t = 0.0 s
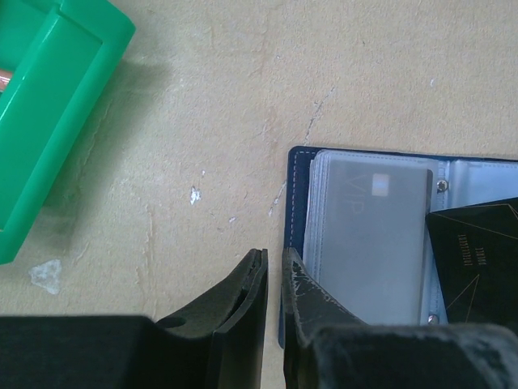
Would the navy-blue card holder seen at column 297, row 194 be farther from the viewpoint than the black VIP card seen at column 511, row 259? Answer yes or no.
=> yes
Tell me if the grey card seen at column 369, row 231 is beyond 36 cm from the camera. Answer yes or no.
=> no
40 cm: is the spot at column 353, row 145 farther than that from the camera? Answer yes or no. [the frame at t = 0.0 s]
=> no
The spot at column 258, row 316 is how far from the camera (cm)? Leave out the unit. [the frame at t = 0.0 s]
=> 11.0
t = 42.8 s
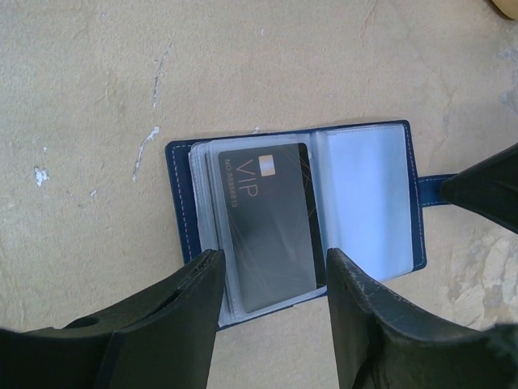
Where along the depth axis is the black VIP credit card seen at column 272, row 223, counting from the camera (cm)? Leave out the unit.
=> 19.0
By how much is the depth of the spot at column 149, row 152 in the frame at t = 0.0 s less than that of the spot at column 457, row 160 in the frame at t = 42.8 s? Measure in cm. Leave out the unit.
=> 6.8
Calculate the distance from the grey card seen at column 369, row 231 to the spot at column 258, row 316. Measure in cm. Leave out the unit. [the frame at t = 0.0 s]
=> 8.1
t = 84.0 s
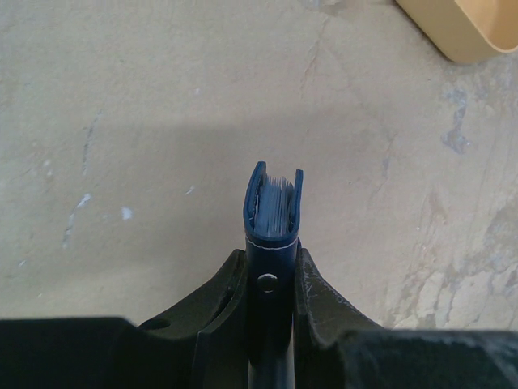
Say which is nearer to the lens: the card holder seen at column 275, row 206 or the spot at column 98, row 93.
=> card holder seen at column 275, row 206
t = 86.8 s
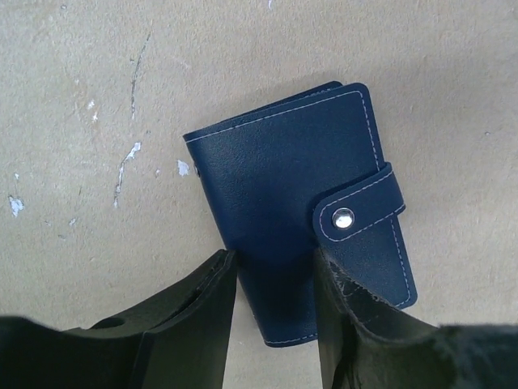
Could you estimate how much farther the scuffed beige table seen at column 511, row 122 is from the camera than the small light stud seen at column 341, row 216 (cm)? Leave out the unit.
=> 2.7
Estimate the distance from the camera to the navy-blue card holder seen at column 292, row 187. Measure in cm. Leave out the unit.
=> 14.3
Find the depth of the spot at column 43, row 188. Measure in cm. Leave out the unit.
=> 15.7
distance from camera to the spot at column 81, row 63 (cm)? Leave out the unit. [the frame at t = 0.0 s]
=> 15.0
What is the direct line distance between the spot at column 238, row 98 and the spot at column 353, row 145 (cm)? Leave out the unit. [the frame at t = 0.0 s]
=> 6.5
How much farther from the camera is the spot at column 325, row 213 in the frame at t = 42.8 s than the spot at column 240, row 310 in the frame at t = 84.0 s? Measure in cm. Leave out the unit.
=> 11.9
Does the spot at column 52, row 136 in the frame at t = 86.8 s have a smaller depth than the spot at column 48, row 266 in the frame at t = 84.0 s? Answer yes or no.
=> yes
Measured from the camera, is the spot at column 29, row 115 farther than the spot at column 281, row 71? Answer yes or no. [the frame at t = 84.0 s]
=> no
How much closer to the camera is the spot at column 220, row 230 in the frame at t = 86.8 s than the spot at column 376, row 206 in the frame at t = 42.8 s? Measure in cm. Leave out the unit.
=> 6.0
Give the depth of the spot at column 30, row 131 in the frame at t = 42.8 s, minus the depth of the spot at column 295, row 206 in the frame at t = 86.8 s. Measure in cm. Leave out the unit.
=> 2.5
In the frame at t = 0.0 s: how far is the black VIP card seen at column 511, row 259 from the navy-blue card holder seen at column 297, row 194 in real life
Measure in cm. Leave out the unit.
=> 10.0
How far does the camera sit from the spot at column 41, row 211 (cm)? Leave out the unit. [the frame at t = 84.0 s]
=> 18.6
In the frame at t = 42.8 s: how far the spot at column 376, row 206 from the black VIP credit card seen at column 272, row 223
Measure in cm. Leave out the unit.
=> 7.0
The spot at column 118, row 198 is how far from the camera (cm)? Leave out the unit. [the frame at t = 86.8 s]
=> 16.0
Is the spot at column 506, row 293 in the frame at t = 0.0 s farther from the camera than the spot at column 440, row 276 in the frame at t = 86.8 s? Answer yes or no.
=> no
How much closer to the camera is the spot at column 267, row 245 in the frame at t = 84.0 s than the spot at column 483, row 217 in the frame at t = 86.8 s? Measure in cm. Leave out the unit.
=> 6.7
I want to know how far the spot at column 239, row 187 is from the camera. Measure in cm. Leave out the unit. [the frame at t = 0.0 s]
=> 18.2
